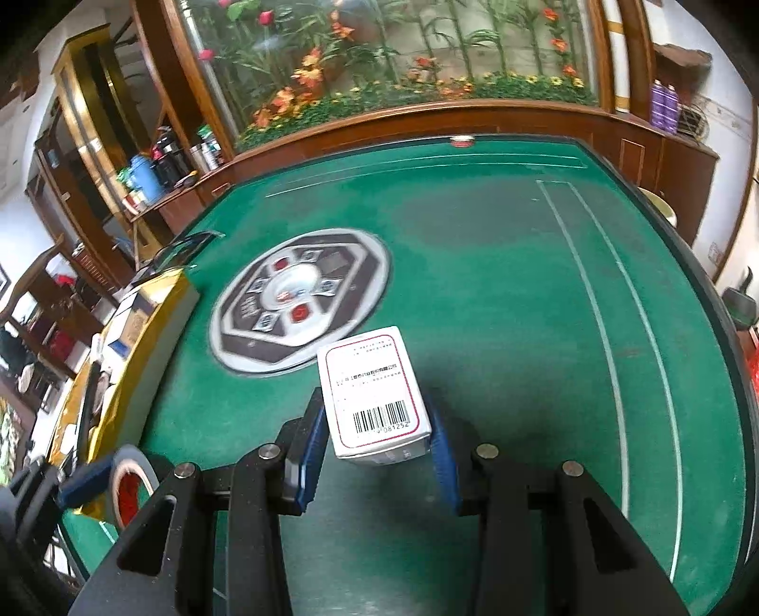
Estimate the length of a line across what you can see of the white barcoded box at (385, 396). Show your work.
Physical size ≈ 3.4 cm
Endpoints: (325, 411), (419, 388)
Size in the image = √((419 − 325)² + (411 − 388)²) = 97 px
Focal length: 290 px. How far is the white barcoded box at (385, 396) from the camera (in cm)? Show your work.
Distance from the camera = focal length × physical size ÷ size in the image = 290 × 3.4 ÷ 97 = 10.2 cm
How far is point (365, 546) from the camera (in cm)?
11.6
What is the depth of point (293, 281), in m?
0.28
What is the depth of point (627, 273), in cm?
18.0
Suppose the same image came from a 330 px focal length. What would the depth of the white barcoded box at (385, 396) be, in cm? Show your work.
Distance from the camera = focal length × physical size ÷ size in the image = 330 × 3.4 ÷ 97 = 11.6 cm
